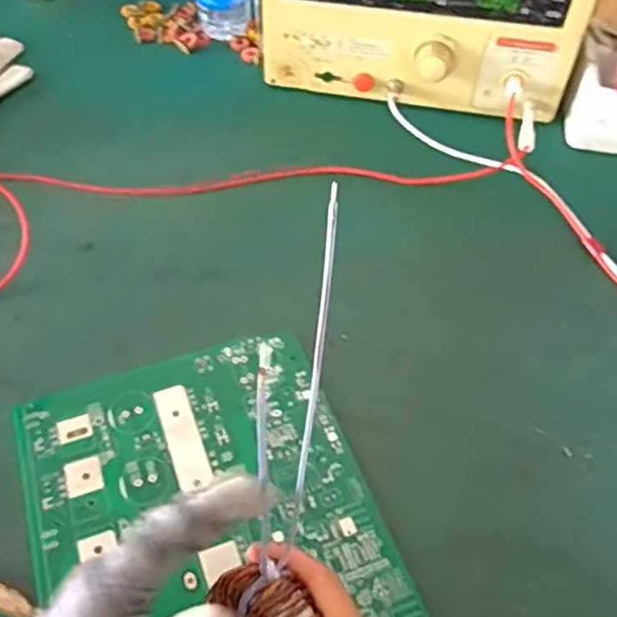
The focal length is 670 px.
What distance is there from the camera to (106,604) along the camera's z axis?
27.5 cm

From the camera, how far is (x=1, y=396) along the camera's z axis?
0.52 m

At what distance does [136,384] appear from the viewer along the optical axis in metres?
0.52

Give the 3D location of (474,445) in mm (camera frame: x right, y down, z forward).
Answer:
(125, 104, 517)

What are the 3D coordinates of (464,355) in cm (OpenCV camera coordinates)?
(12.6, 3.8, 55.4)

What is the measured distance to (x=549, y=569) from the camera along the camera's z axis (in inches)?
17.51

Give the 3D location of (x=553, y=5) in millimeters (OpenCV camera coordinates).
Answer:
(222, -277, 620)

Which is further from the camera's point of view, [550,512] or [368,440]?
[368,440]

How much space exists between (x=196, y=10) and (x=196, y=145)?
0.638ft

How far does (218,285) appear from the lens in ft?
1.92

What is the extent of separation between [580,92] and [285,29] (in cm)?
30.6

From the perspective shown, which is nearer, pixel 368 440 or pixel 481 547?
pixel 481 547

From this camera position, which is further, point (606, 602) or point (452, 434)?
point (452, 434)

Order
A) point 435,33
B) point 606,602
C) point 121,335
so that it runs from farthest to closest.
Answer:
point 435,33, point 121,335, point 606,602

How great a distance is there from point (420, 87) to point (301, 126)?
0.470 feet

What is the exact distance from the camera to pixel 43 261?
0.58 meters

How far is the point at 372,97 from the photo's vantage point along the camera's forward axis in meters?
0.73

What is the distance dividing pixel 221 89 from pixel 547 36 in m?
0.36

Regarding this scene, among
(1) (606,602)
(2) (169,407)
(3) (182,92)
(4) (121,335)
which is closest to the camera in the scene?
(1) (606,602)

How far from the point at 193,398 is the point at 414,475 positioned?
0.18m

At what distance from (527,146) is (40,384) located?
19.72 inches

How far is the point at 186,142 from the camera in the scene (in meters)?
0.76

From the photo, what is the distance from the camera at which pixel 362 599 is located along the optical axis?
16.74 inches
